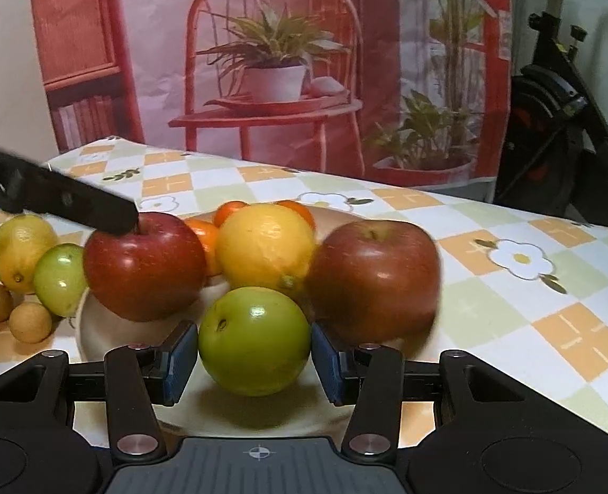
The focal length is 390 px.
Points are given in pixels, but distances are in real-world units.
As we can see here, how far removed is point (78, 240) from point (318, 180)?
0.244 m

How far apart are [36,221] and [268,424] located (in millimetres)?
211

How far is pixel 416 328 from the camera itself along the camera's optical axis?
0.574 ft

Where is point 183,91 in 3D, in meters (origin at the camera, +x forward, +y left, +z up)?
(0.793, 0.259, 0.344)

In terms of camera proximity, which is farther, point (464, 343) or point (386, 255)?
point (464, 343)

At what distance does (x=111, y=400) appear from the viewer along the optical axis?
67mm

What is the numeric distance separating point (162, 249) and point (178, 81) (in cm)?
71.8

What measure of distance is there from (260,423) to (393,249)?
94mm

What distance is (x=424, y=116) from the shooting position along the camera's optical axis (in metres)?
0.990

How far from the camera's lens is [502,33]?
2.992 ft

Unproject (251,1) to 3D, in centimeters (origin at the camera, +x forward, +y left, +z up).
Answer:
(73.2, 9.9, 53.2)

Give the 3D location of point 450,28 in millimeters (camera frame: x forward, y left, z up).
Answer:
(879, -404, 566)

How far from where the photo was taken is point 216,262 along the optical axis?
23.1cm

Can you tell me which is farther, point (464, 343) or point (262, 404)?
point (464, 343)

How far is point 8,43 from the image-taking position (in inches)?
31.93

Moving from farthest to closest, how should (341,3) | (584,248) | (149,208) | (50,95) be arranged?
(341,3), (50,95), (149,208), (584,248)

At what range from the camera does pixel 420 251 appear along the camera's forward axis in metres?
0.173

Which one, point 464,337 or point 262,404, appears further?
point 464,337

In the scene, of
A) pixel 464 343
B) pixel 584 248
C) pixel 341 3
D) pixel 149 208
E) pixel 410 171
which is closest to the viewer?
pixel 464 343

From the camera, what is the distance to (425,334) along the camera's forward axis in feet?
0.580

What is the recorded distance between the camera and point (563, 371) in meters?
0.173

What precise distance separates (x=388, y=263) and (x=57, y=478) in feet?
0.486

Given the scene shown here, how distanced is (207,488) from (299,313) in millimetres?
96
